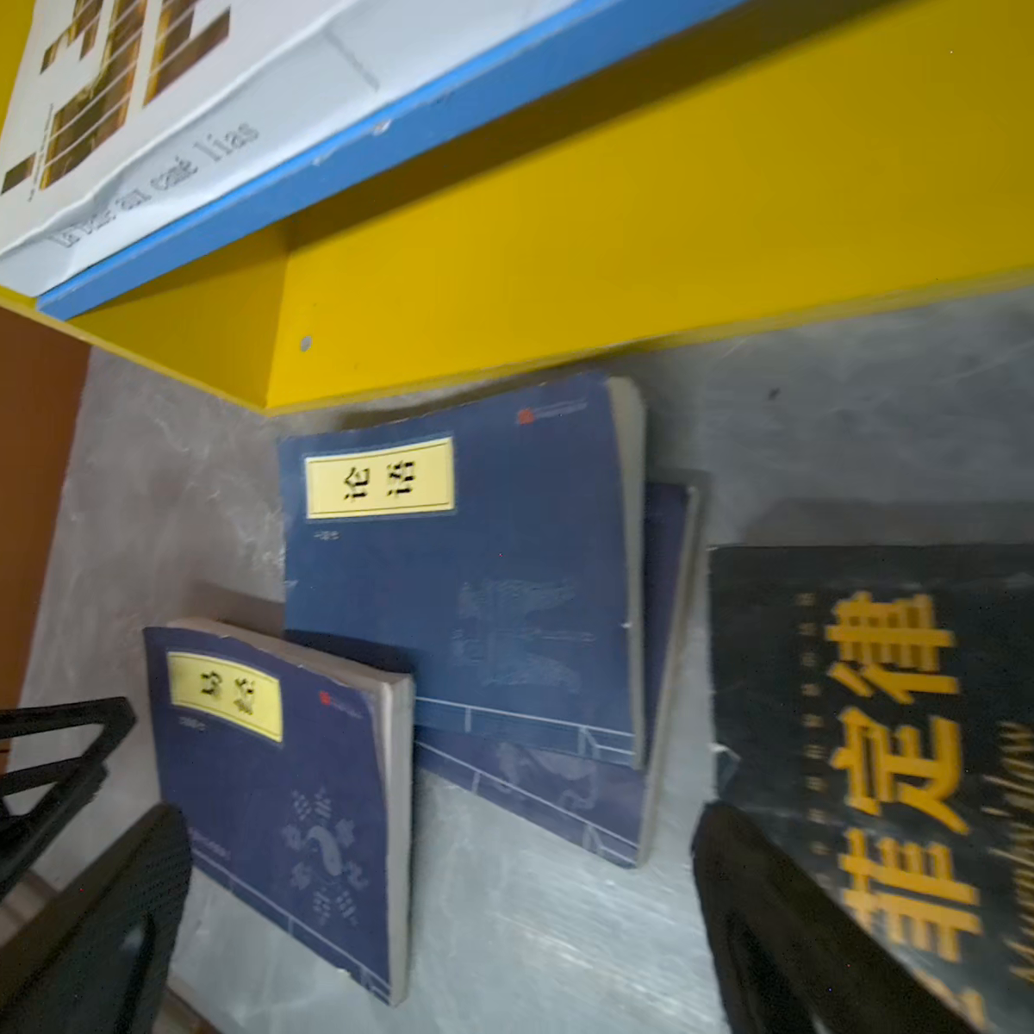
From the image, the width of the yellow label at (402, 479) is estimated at 3.0 centimetres.
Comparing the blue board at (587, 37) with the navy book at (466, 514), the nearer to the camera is the blue board.
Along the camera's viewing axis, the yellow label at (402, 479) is 27.8 centimetres out.
